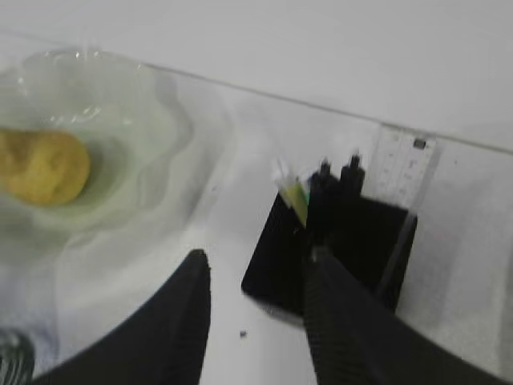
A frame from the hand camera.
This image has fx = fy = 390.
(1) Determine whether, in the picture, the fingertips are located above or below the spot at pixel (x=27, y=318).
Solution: In the picture, the fingertips are above the spot at pixel (x=27, y=318).
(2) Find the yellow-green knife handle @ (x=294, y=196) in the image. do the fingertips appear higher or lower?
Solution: In the image, the fingertips appear lower than the yellow-green knife handle @ (x=294, y=196).
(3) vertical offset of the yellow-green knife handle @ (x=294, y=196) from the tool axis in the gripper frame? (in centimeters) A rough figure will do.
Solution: Shift 2 cm down.
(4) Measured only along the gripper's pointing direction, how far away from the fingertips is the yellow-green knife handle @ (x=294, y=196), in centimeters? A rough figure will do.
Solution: 9 cm or so.
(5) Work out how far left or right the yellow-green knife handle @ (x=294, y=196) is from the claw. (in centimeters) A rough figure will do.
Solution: Probably 2 cm to the right.
